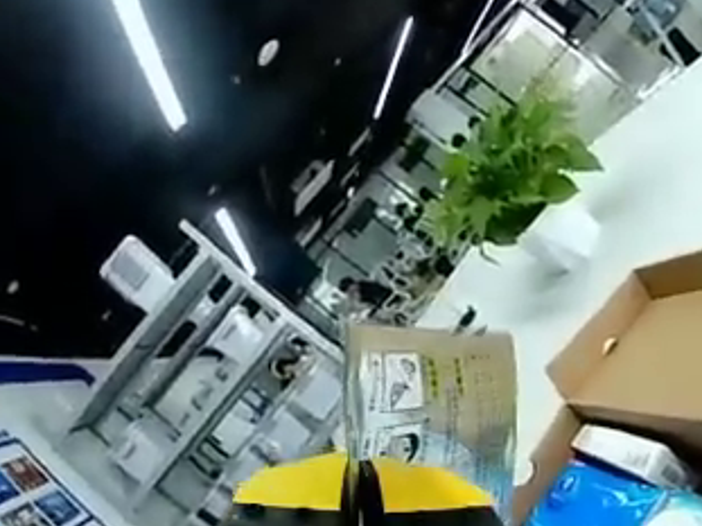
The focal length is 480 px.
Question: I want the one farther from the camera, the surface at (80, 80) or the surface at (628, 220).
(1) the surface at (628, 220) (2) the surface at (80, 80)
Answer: 2

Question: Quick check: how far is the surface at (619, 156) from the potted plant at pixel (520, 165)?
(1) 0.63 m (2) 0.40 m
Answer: 2

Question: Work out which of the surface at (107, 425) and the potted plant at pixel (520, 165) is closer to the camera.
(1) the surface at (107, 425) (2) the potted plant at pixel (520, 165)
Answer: 2

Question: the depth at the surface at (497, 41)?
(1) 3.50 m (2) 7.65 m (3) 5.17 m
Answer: 3

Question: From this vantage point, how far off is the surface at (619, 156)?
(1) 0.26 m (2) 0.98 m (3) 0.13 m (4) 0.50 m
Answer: 2

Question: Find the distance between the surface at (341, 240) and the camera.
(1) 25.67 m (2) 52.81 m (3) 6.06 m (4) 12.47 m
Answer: 3

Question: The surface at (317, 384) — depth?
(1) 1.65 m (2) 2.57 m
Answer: 2

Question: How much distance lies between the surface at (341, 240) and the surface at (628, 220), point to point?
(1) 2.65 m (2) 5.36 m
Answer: 2

